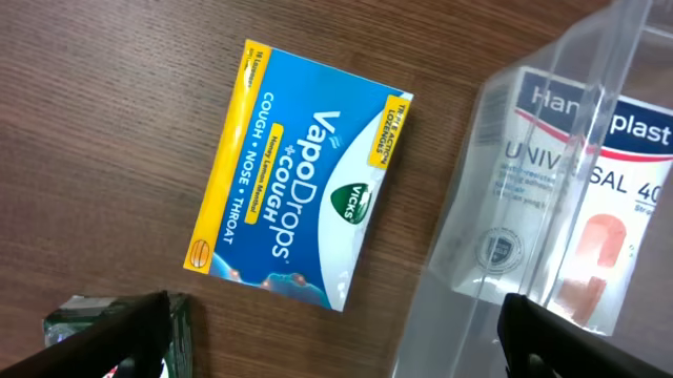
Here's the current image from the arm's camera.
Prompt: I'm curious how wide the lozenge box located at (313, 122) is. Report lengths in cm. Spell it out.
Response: Seven centimetres

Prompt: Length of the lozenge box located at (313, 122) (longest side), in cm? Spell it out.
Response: Eleven centimetres

